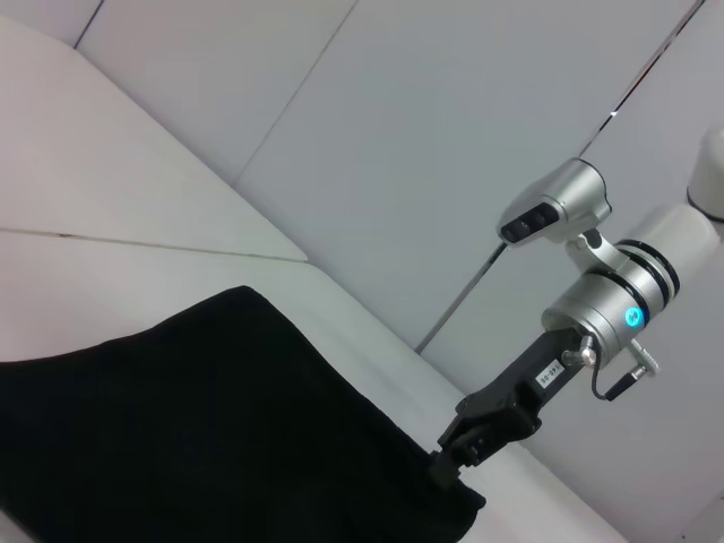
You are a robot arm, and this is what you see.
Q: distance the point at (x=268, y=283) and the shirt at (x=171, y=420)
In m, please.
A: 0.371
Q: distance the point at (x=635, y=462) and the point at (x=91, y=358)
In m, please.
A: 0.682
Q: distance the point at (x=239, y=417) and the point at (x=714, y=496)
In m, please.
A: 0.636
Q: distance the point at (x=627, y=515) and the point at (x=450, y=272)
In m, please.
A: 0.368
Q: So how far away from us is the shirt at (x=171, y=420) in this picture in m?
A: 0.420
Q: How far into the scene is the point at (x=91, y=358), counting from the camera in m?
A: 0.419
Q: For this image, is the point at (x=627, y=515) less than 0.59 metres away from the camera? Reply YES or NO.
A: NO
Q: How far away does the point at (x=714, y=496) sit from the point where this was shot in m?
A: 0.818
